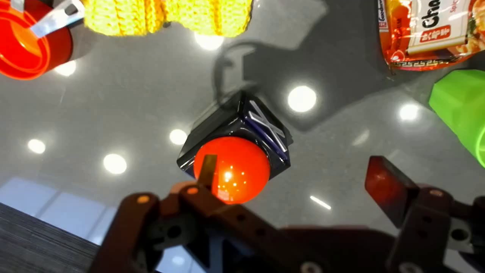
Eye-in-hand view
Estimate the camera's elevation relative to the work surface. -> 34.8 centimeters
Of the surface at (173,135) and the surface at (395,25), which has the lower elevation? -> the surface at (173,135)
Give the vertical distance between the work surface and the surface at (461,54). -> 3.6 centimeters
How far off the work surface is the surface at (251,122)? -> 7.4 centimeters
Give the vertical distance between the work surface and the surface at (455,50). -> 3.3 centimeters
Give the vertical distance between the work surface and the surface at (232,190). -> 12.2 centimeters
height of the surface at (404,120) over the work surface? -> 0.0 centimeters
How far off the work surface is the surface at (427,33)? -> 3.1 centimeters
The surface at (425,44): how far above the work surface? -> 2.9 centimeters
